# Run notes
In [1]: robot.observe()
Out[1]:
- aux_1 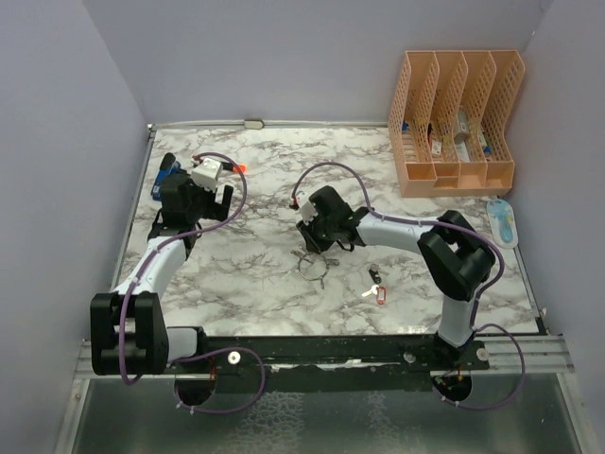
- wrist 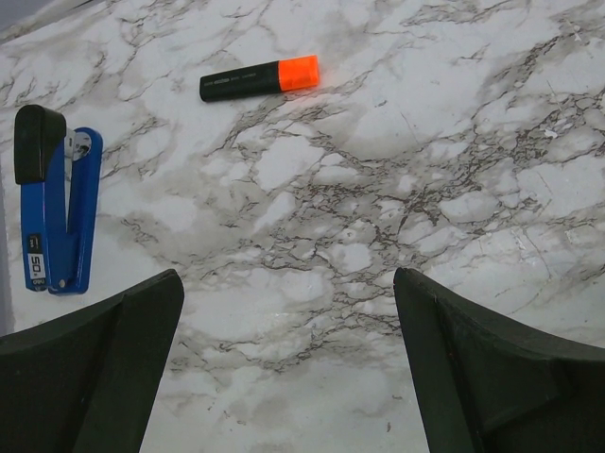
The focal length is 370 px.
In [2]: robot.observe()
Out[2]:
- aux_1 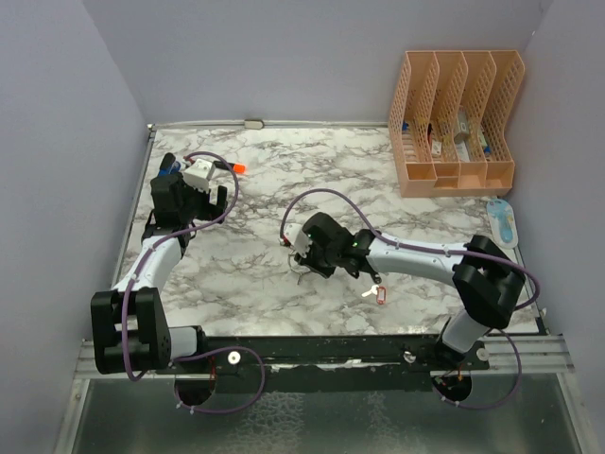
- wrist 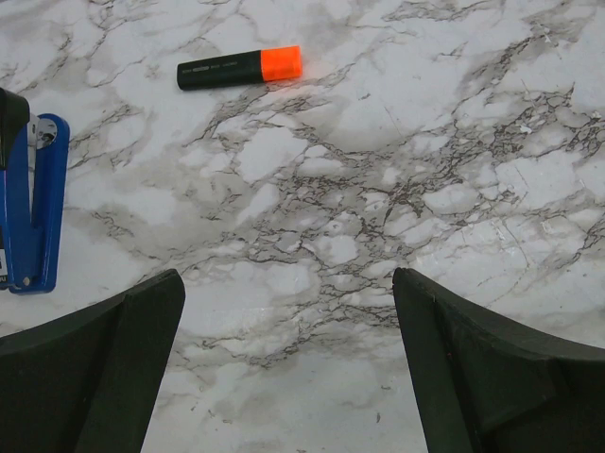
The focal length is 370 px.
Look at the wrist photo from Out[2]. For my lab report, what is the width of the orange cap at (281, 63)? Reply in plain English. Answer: Side to side, the width of the orange cap at (281, 63) is about 3.1 centimetres.
